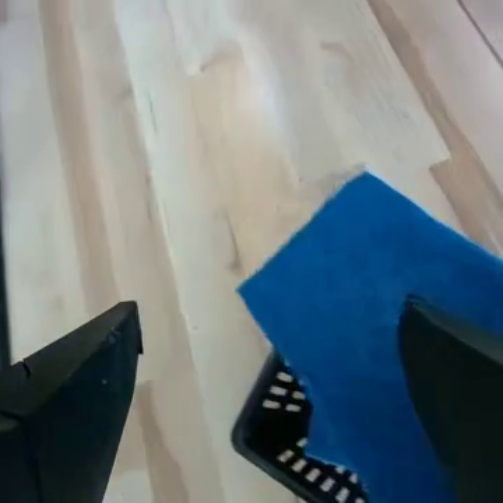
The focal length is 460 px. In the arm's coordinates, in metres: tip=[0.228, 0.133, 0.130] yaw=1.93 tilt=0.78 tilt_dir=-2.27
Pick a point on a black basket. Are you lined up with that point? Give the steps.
Black basket: pixel (270, 431)
Going straight down, the gripper lands at: (382, 363)
Gap right in the picture ≈ -0.042 m
Gap up in the picture ≈ -0.031 m
Picture right, in the arm's axes = (cos(yaw), sin(yaw)) = (cos(1.93), sin(1.93)) = (-0.352, 0.936)
Picture up, in the arm's axes = (-sin(yaw), cos(yaw)) = (-0.936, -0.352)
Move = gap right × picture right + gap up × picture up = -0.042 × (-0.352, 0.936) + (-0.031) × (-0.936, -0.352) = (0.044, -0.028) m
Goal = tip + move = (0.228, 0.133) + (0.044, -0.028) = (0.272, 0.105) m
Distance to move = √(0.044² + (-0.028)²) = 0.052 m
Lined up (within 0.02 m)? 0.052 ≥ 0.02, so no
